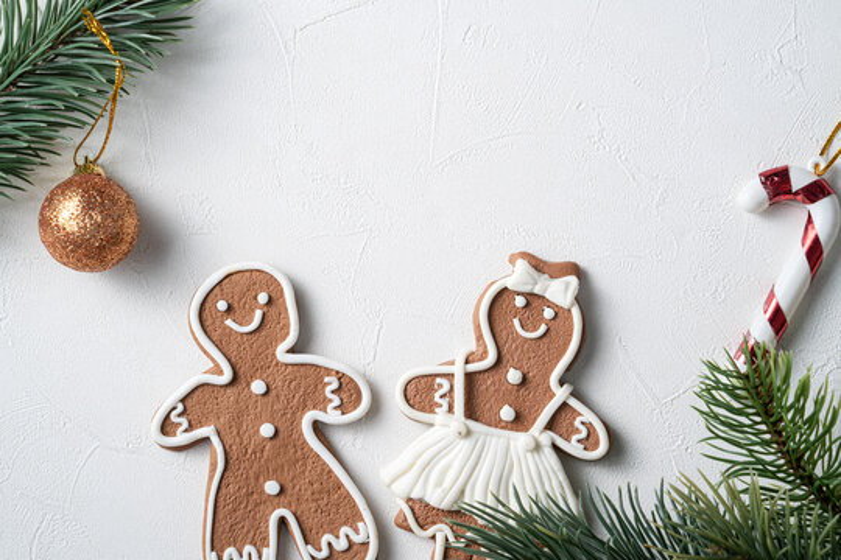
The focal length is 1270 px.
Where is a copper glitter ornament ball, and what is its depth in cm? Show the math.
Position in the image: (89, 223)
Endpoints: (41, 207), (136, 238)
Size in pixels = √((136 - 41)² + (238 - 207)²) = 100 px
Actual size ≈ 3.5 cm
Depth = focal length · actual size / size in pixels = 1270 · 3.5 / 100 = 44.5 cm
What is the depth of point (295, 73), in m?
0.464
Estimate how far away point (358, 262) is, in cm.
46.4
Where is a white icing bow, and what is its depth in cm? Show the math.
Position in the image: (542, 285)
Endpoints: (511, 274), (575, 294)
Size in pixels = √((575 - 511)² + (294 - 274)²) = 67 px
Actual size ≈ 2.4 cm
Depth = focal length · actual size / size in pixels = 1270 · 2.4 / 67 = 45.5 cm
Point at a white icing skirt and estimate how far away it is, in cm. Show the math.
Position in the image: (477, 467)
Endpoints: (383, 469), (563, 469)
Size in pixels = 563 - 383 = 180 px
Actual size ≈ 6.3 cm
Depth = focal length · actual size / size in pixels = 1270 · 6.3 / 180 = 44.5 cm
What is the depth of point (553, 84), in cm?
46.3
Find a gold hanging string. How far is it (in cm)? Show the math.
Position in the image: (111, 100)
Endpoints: (95, 171), (98, 21)
Size in pixels = √((98 - 95)² + (171 - 21)²) = 150 px
Actual size ≈ 5.2 cm
Depth = focal length · actual size / size in pixels = 1270 · 5.2 / 150 = 44.0 cm
